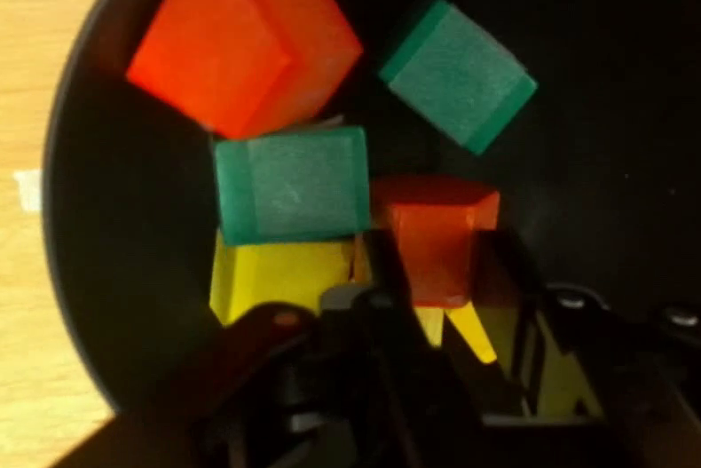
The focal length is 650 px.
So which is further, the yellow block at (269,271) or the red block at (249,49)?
The yellow block.
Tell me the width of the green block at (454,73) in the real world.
0.04 m.
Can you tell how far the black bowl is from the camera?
0.18 m.
